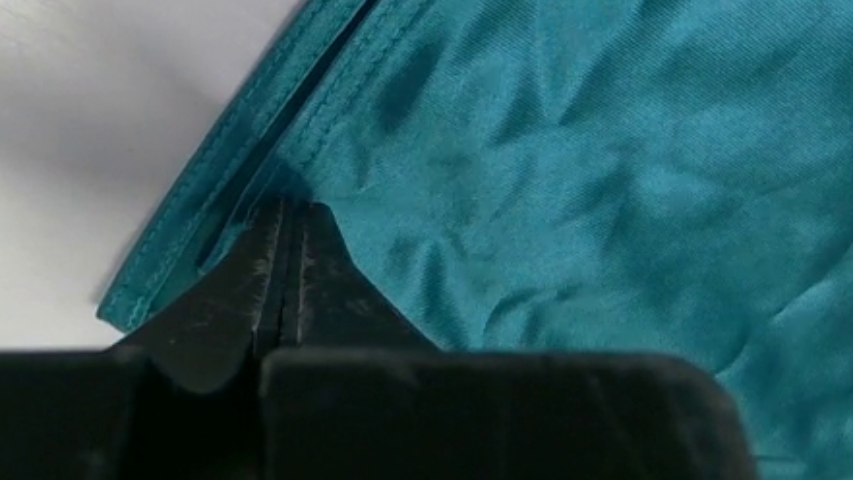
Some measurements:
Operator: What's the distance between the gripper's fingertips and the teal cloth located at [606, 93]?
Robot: about 2.6 inches
